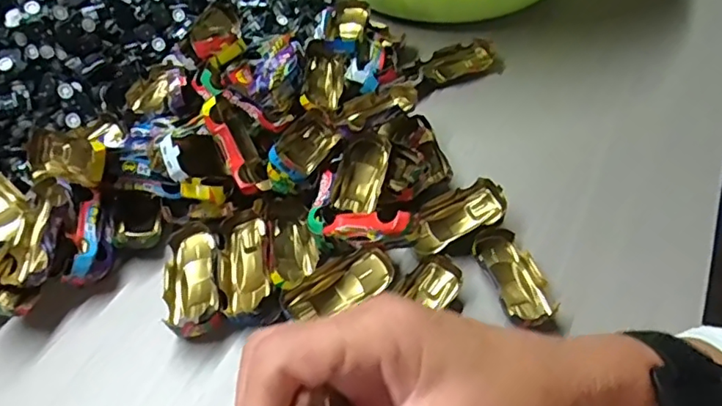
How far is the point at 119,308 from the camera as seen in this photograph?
32.9 cm

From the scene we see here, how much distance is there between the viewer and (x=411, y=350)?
0.190 meters

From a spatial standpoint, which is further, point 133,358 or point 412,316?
point 133,358

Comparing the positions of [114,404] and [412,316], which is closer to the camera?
[412,316]

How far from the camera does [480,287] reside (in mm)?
336

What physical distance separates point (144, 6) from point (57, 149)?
0.147 meters

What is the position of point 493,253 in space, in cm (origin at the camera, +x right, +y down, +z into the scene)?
(8.1, 3.1, 35.0)

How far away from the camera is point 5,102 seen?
0.379 m

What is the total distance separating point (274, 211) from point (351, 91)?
0.351ft

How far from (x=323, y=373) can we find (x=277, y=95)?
24.6 centimetres

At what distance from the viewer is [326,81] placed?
429 millimetres

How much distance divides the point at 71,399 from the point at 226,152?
15.5cm

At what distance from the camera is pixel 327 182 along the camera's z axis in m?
0.357

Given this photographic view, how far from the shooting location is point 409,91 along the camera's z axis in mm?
393

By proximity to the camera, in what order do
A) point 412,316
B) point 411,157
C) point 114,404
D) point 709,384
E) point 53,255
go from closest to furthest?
point 412,316
point 709,384
point 114,404
point 53,255
point 411,157

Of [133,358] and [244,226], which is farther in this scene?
[244,226]

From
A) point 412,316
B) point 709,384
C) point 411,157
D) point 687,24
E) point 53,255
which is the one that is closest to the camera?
point 412,316

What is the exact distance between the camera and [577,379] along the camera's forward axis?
0.202 meters

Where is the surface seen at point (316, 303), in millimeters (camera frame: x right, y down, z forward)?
(-25, 56, 320)

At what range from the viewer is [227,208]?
0.350 m

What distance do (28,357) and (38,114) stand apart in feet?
0.558

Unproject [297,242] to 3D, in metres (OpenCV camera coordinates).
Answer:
(-0.040, 0.025, 0.360)

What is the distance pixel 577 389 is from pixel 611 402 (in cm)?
1.7
